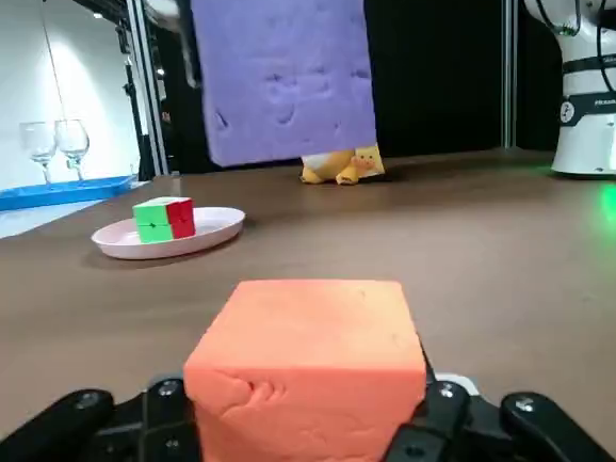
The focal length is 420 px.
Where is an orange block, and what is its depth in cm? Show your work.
Location: (304, 371)
Opposite edges: (184, 371), (424, 371)
Span in the image = 424 - 184 = 240 px
Real span ≈ 5.7 cm
Distance from the camera = focal length * real span / span in the image = 420 * 5.7 / 240 = 10.0 cm
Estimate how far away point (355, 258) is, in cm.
41.5
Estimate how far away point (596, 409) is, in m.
0.187
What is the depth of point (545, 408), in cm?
9.6
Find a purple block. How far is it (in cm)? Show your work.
Location: (282, 41)
Opposite edges: (202, 72), (367, 54)
Span in the image = sqrt((367 - 202)^2 + (72 - 54)^2) = 166 px
Real span ≈ 10.1 cm
Distance from the camera = focal length * real span / span in the image = 420 * 10.1 / 166 = 25.6 cm
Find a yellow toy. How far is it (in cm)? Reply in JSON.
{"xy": [346, 168], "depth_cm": 86.4}
